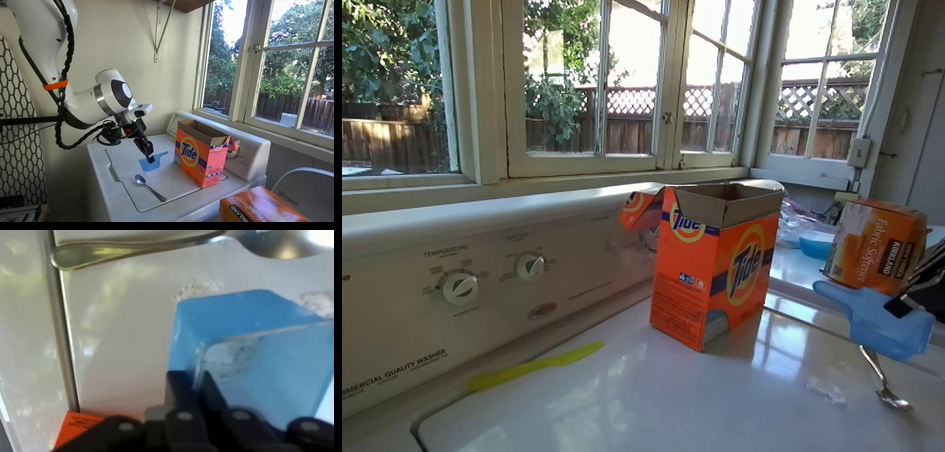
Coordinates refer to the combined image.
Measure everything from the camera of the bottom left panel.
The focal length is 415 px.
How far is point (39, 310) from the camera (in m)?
0.309
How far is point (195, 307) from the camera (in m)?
0.179
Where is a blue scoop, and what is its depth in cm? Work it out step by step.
Position in the image: (272, 375)
Edge pixels: (173, 325), (331, 379)
Span in the image = √((331 - 173)² + (379 - 325)²) = 167 px
Actual span ≈ 7.1 cm
Depth = focal length × actual span / span in the image = 415 × 7.1 / 167 = 17.6 cm
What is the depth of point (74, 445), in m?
0.112
